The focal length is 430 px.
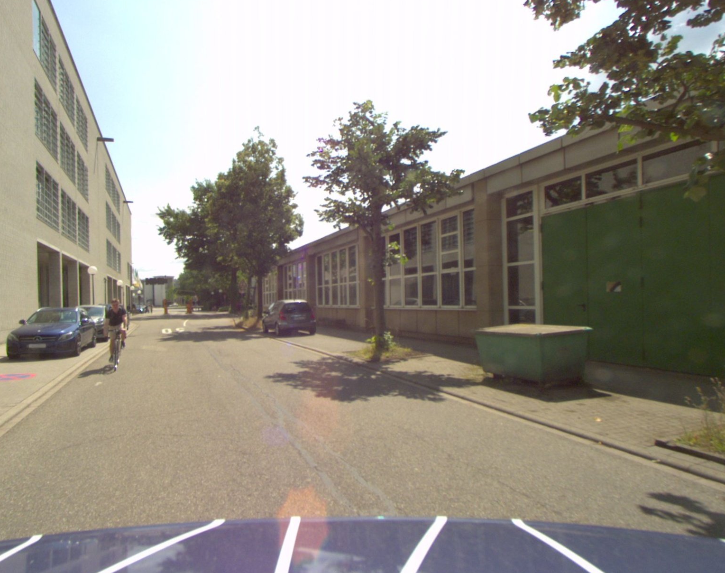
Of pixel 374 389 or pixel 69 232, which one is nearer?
pixel 374 389

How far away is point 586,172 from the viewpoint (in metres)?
10.3

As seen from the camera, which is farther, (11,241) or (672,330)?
(11,241)

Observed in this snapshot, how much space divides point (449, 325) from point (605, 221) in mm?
5642

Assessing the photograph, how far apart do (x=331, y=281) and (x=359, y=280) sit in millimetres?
4824

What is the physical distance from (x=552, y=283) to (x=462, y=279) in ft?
10.8

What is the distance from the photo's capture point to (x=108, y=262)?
43.5 metres

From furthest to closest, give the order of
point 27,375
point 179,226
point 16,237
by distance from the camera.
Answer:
point 179,226 > point 16,237 > point 27,375

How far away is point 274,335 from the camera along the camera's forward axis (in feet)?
65.4

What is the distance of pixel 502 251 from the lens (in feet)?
40.9

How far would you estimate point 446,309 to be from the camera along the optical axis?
583 inches

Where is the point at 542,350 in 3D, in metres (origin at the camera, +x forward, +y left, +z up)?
(7.22, -2.70, -1.01)

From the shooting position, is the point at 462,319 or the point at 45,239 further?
the point at 45,239

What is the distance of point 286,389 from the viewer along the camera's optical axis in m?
7.82

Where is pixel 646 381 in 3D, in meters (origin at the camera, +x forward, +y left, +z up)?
(8.78, -5.04, -1.76)

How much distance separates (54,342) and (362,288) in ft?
39.9

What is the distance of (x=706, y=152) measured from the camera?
16.9 ft

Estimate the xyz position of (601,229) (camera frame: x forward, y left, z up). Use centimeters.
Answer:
(1002, -485, 116)

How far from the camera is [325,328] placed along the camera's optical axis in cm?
2297

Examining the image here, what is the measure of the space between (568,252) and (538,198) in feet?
5.22

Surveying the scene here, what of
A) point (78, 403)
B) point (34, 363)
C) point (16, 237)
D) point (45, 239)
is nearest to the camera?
point (78, 403)

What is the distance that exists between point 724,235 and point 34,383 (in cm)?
1300

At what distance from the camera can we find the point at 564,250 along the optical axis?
1083cm
